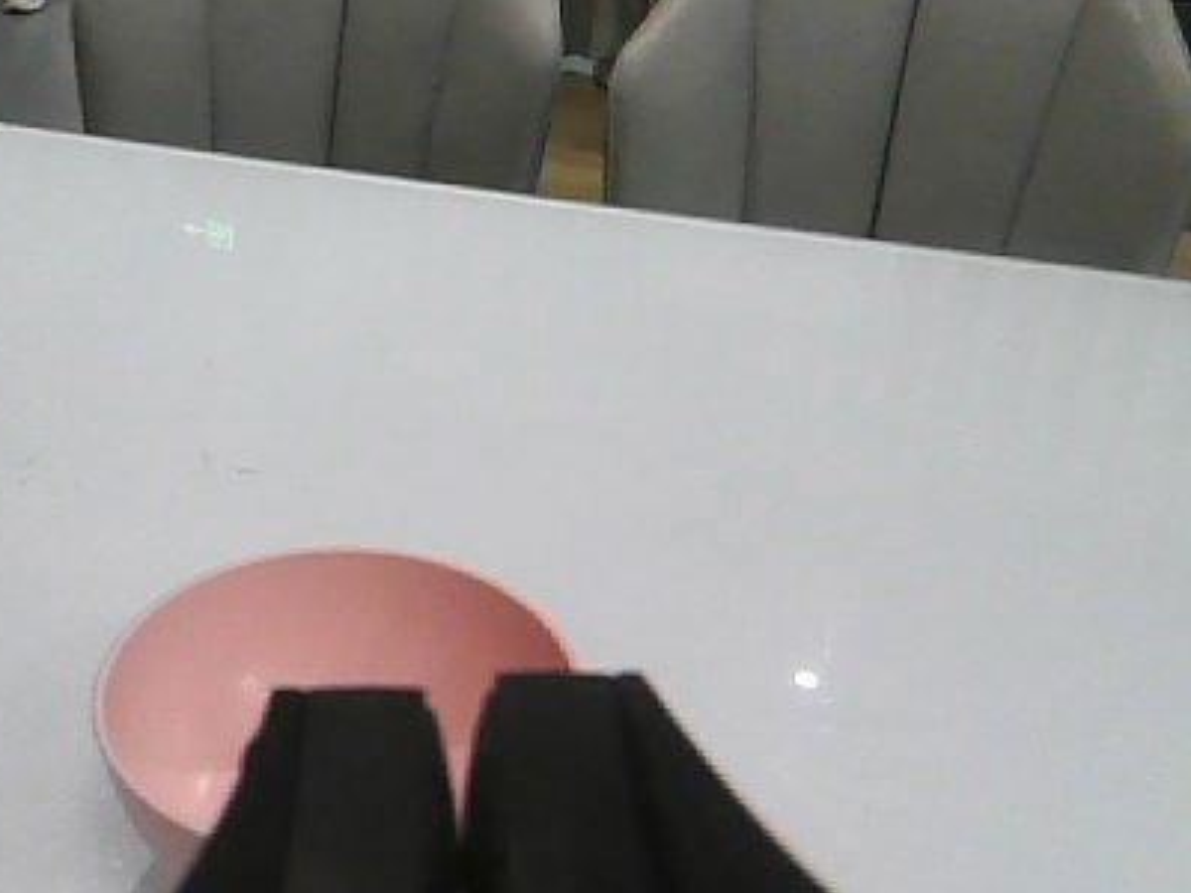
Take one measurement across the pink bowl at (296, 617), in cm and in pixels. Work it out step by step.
Actual span ≈ 13.1 cm
Edge pixels: (103, 743), (548, 623)
Apparent span = √((548 - 103)² + (743 - 623)²) = 461 px
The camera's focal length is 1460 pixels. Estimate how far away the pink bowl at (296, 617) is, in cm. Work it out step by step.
Distance = focal length · actual span / apparent span = 1460 · 13.1 / 461 = 41.5 cm
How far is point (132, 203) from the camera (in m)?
0.895
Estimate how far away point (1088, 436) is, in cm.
67.4
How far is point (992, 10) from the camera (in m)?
1.233
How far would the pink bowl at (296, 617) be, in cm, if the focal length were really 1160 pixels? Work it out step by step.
Distance = focal length · actual span / apparent span = 1160 · 13.1 / 461 = 33.0 cm
